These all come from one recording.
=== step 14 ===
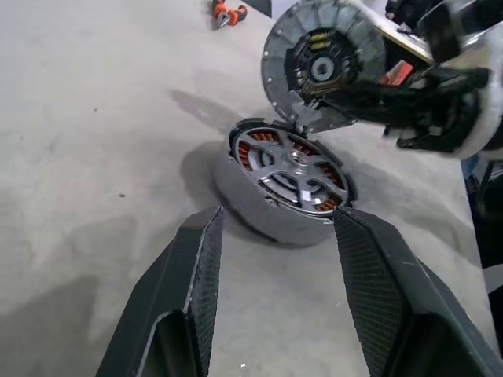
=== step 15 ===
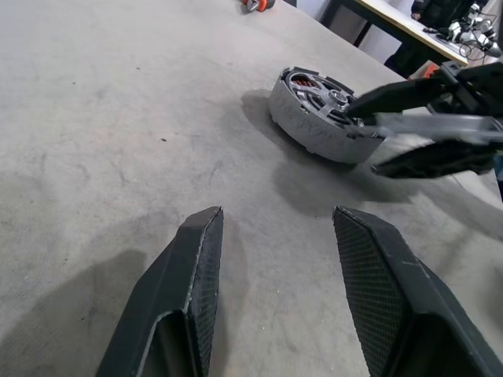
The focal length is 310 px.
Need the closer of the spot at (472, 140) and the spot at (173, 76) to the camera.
Weighing the spot at (472, 140) against the spot at (173, 76) for camera distance, the nearer is the spot at (472, 140).
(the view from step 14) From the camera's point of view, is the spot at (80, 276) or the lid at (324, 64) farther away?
When the lid at (324, 64) and the spot at (80, 276) are compared by camera distance, the farther is the lid at (324, 64).
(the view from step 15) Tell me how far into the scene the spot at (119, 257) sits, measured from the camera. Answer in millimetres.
From the lens, the spot at (119, 257) is about 110 millimetres away.
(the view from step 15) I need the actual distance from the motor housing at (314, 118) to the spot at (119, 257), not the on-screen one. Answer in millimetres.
The Euclidean distance from the motor housing at (314, 118) to the spot at (119, 257) measures 146 millimetres.
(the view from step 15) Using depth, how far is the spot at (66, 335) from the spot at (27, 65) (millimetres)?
The distance of the spot at (66, 335) from the spot at (27, 65) is about 148 millimetres.
